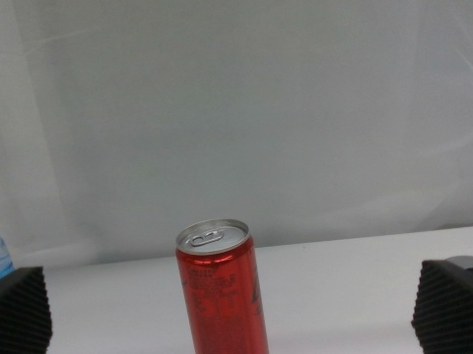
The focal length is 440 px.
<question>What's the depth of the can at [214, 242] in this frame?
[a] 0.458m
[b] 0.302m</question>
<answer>[b]</answer>
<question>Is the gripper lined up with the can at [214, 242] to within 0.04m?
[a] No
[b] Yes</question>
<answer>[a]</answer>
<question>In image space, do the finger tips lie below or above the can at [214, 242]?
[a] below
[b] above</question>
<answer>[a]</answer>
